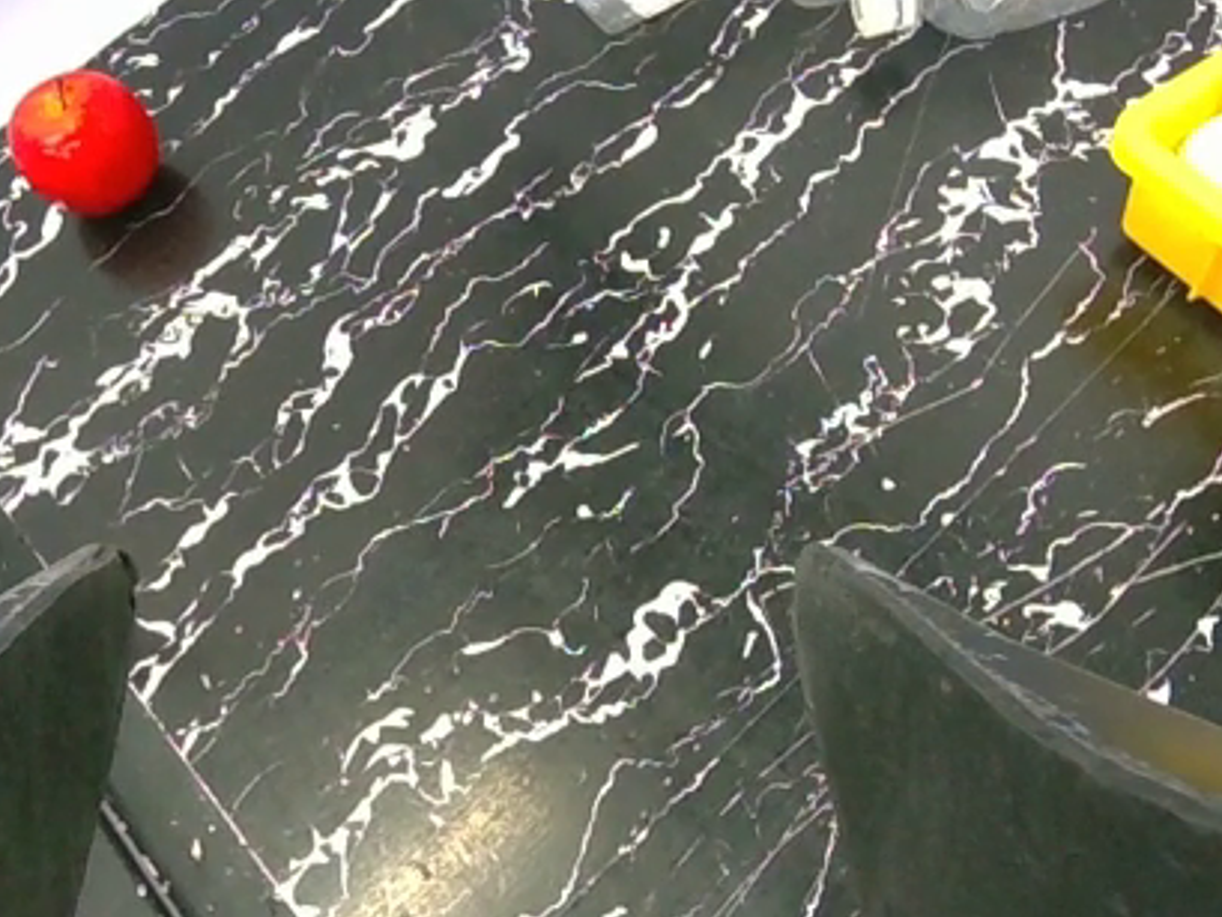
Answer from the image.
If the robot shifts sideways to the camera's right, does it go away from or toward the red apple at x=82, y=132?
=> Away from.
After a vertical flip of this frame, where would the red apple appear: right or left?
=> Left.
